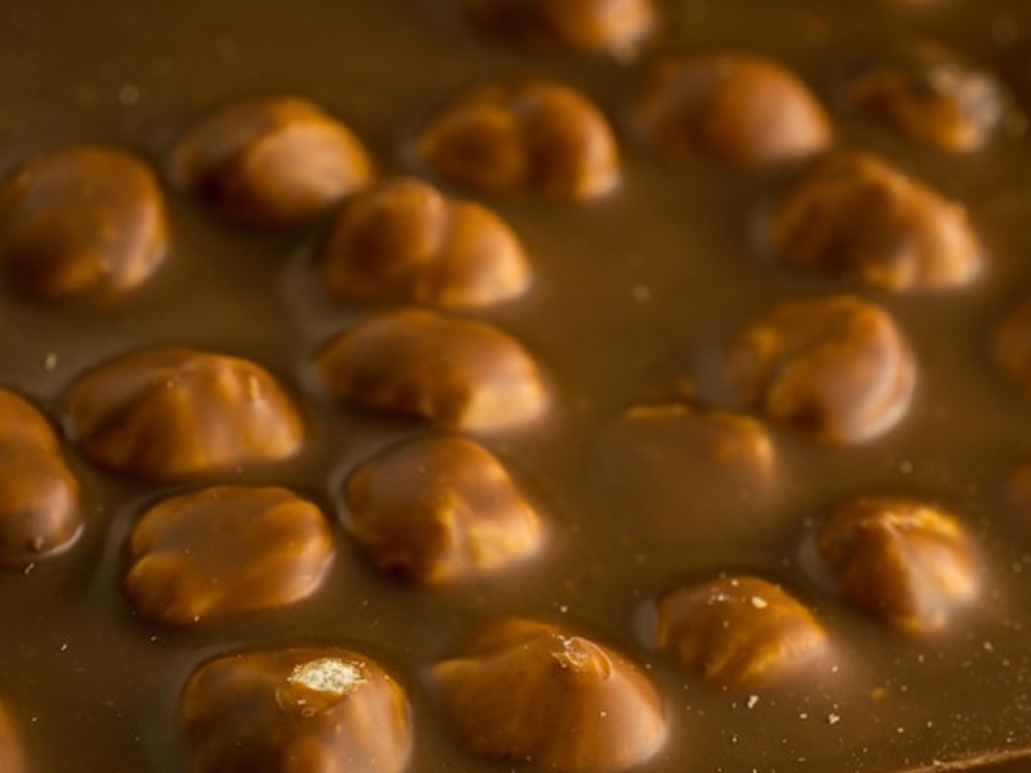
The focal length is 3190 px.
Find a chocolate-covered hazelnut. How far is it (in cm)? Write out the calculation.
Pixel: (180, 414)
Edges: (64, 412), (301, 419)
Size in pixels = sqrt((301 - 64)^2 + (419 - 412)^2) = 237 px
Physical size: about 1.6 cm
Depth = focal length * physical size / size in pixels = 3190 * 1.6 / 237 = 21.5 cm
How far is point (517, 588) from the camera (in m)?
0.213
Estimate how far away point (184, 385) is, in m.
0.214
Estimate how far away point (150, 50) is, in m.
0.245
